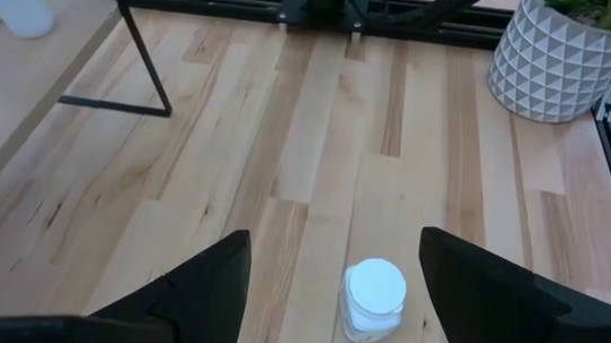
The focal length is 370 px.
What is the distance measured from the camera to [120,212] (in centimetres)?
37.7

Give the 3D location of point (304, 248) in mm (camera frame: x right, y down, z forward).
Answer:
(-1, 75, 357)

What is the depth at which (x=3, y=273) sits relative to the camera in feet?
1.11

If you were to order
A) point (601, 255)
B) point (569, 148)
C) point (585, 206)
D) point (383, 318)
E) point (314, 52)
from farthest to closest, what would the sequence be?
1. point (314, 52)
2. point (569, 148)
3. point (585, 206)
4. point (601, 255)
5. point (383, 318)

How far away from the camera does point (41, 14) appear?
0.30 meters

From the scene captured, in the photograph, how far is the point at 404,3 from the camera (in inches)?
21.93

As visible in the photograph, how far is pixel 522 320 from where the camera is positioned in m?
0.06

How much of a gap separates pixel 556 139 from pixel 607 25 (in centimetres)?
13.2

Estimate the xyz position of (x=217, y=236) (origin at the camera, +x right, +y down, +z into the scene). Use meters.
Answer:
(-0.089, 0.065, 0.364)

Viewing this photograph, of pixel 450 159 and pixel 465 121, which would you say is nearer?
pixel 450 159

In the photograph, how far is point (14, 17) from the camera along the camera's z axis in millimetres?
292

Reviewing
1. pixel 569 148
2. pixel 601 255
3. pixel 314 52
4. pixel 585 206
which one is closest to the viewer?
pixel 601 255

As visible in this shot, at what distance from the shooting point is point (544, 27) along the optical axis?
38.1 centimetres

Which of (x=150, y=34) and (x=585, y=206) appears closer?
(x=585, y=206)

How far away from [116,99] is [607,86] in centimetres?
58.4

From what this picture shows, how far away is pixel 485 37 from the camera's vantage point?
525 mm

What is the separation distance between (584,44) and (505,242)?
0.21 metres

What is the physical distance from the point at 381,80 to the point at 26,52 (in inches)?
15.15

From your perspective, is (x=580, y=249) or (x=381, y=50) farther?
(x=381, y=50)

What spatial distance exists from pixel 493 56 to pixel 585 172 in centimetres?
20.7

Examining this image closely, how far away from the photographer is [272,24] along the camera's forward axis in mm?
565

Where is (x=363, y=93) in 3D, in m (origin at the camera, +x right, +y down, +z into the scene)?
(0.075, -0.101, 0.481)

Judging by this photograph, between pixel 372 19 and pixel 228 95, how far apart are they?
0.24 metres
